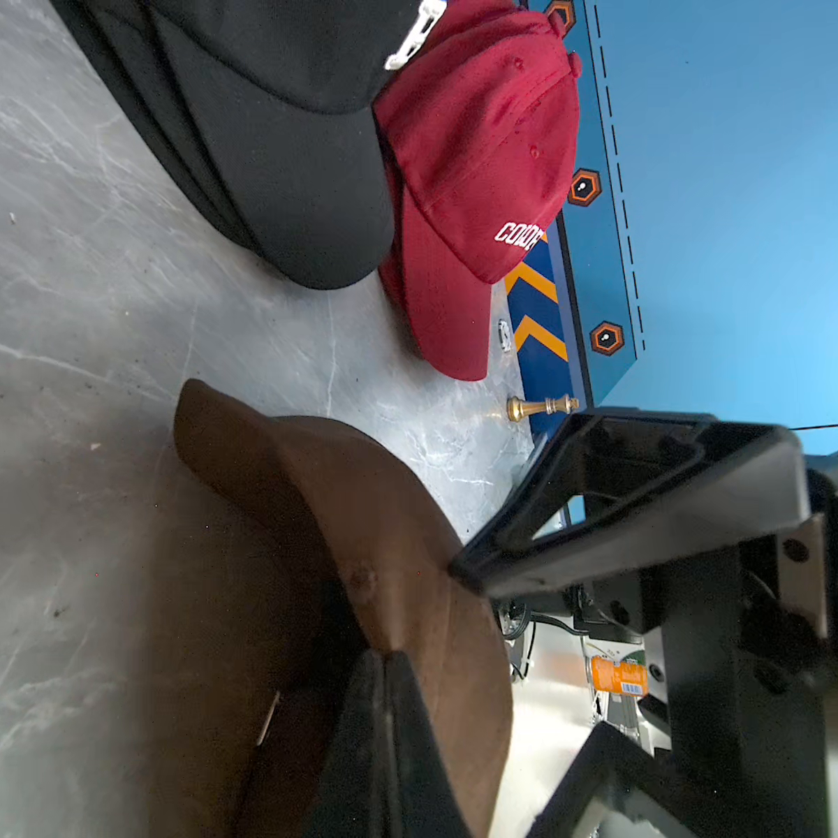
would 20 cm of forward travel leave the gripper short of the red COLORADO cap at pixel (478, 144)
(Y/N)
Y
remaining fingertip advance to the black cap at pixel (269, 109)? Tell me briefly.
Around 16.4 cm forward.
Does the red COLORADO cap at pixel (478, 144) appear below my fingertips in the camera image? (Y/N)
N.
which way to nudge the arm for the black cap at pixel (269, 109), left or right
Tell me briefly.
Going by the photo, left.
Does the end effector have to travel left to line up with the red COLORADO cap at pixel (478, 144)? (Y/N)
N
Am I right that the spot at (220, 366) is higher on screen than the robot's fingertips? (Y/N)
Y.
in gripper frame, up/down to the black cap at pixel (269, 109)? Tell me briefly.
Just 10.5 cm up.
